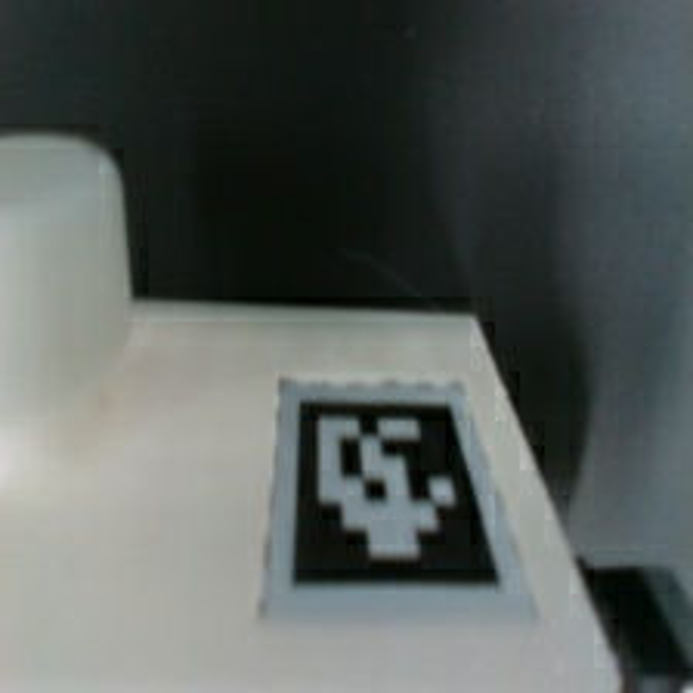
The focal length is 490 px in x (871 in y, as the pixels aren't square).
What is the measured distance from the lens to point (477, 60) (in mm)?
75

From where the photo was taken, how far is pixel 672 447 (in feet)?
0.306

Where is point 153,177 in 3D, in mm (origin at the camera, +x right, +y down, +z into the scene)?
(-31, -14, 76)

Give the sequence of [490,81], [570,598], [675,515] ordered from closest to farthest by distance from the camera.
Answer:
1. [570,598]
2. [490,81]
3. [675,515]

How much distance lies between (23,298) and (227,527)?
0.077ft

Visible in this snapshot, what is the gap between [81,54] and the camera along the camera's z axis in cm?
7.1

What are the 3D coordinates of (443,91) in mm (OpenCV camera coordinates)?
(14, -22, 76)

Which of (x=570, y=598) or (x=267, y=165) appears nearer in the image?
(x=570, y=598)

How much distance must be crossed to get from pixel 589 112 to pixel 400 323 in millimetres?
35

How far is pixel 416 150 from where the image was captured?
0.078 meters

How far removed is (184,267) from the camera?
0.080 m

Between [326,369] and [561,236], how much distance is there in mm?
42

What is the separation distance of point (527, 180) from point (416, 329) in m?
0.023

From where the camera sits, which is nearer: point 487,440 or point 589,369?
point 487,440

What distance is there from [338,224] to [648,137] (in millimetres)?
51

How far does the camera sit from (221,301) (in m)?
0.082

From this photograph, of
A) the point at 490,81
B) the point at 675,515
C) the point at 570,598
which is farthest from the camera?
the point at 675,515

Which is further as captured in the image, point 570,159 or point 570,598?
point 570,159

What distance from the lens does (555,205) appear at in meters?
0.081

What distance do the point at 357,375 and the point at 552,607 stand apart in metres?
0.032

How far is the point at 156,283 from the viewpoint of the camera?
80 mm

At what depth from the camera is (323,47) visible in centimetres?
7.3

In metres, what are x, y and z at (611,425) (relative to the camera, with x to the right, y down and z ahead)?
(0.048, 0.009, 0.092)
